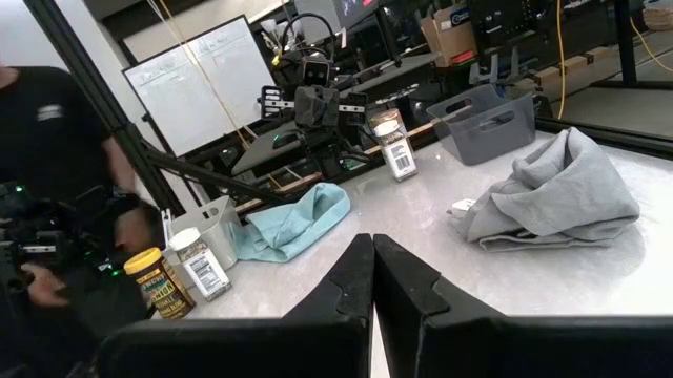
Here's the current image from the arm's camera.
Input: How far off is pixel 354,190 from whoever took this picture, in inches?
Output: 27.5 inches
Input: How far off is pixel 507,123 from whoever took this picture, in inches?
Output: 21.3 inches
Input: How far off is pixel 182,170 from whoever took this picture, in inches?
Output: 28.6 inches
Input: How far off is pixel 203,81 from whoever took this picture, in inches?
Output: 76.7 inches
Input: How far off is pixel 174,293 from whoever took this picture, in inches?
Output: 19.3 inches
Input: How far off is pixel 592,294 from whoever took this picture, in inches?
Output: 10.7 inches
